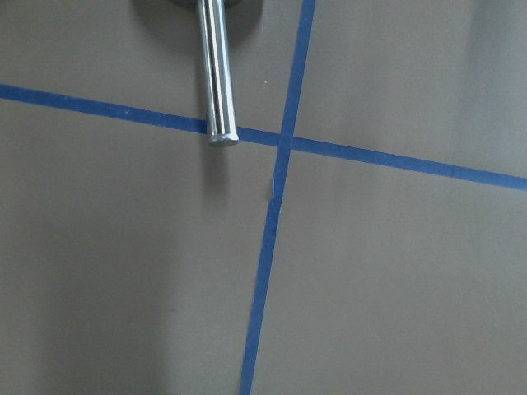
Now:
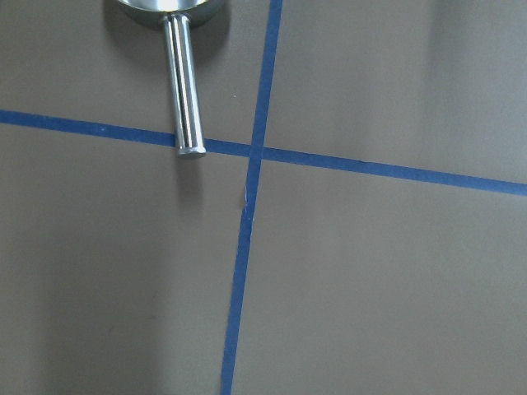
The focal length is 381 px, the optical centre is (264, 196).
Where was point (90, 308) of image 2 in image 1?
[109, 298]
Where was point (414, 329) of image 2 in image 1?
[441, 331]
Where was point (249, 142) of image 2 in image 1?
[279, 131]
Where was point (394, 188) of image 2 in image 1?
[428, 185]
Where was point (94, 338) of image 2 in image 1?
[112, 329]
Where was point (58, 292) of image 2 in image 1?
[75, 281]
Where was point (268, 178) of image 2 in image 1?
[297, 170]
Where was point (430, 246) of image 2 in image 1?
[461, 246]
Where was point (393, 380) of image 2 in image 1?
[417, 382]
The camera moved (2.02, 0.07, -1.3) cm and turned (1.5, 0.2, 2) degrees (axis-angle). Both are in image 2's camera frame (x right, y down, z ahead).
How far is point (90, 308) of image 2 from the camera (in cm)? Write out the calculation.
In image 1: (109, 298)
Lens distortion: small
Without the rotation = (109, 298) rotated by (-1.5, -0.2, -2) degrees = (110, 314)
Disparity in x = 110 − 90 = 20 px
Pixels from centre = 110 − 264 = -154 px
Depth = (focal length × move right − pixels from centre × move ahead) ÷ disparity = (381 × 2.02 − (-154) × (-1.3)) ÷ 20 = (769.62 − 200.2) ÷ 20 = 569.42 ÷ 20 = 28.5 cm
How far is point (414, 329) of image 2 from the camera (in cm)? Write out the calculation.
In image 1: (441, 331)
Lens distortion: small
Without the rotation = (441, 331) rotated by (-1.5, -0.2, -2) degrees = (446, 336)
Disparity in x = 446 − 414 = 32 px
Pixels from centre = 446 − 264 = 182 px
Depth = (focal length × move right − pixels from centre × move ahead) ÷ disparity = (381 × 2.02 − 182 × (-1.3)) ÷ 32 = (769.62 − (-236.6)) ÷ 32 = 1006.22 ÷ 32 = 31.4 cm
